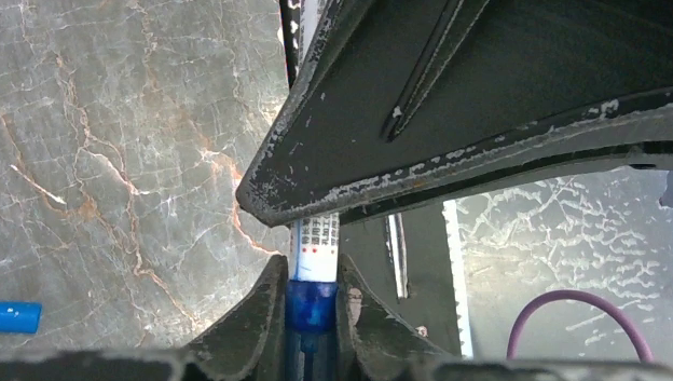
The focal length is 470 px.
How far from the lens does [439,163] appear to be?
0.087 metres

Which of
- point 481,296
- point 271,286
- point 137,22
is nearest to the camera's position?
point 271,286

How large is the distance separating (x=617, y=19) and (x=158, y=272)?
0.264 meters

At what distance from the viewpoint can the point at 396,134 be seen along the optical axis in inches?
3.61

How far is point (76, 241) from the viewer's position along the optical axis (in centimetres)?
25.9

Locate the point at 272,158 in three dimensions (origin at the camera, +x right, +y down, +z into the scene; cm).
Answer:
(-1.4, -0.7, 10.4)

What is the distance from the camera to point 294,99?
10.2 cm

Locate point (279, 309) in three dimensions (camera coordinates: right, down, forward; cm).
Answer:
(-1.2, 2.5, 9.8)

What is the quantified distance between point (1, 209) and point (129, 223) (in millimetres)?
66

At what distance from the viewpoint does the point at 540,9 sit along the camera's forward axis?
0.273 feet

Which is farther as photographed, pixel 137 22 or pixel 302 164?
pixel 137 22

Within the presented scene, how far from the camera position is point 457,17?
0.085m

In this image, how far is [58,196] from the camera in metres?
0.257

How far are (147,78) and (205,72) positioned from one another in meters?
0.037

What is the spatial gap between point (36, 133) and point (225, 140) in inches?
4.26

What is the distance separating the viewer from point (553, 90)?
3.19 inches

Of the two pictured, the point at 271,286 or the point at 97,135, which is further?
the point at 97,135

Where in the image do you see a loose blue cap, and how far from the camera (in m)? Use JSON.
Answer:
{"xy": [3, 316], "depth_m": 0.228}
